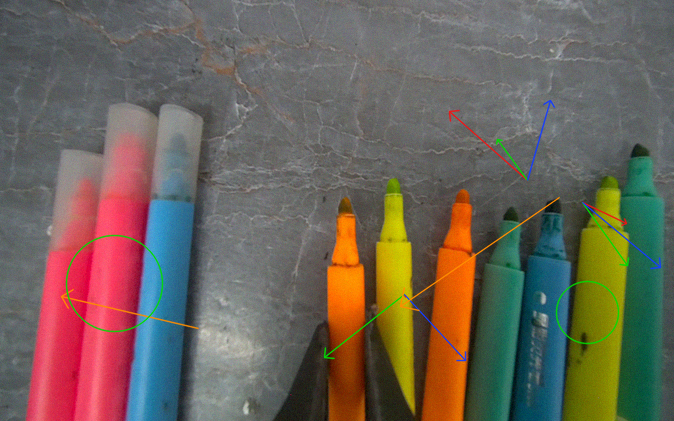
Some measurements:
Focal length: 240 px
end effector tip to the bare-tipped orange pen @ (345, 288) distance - 2.2 cm
